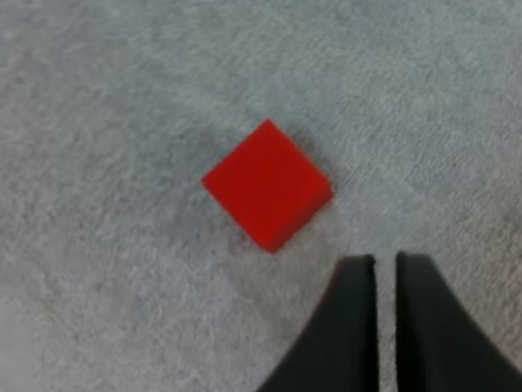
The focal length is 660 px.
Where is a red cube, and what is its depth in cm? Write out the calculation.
Position in the image: (267, 184)
Edge pixels: (233, 220), (304, 153)
Span in the image = sqrt((304 - 233)**2 + (220 - 153)**2) = 98 px
Physical span ~ 3.9 cm
Distance = focal length * physical span / span in the image = 660 * 3.9 / 98 = 26.3 cm
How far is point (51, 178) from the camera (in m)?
0.31
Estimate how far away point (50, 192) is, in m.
0.31
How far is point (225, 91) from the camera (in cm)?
31.7
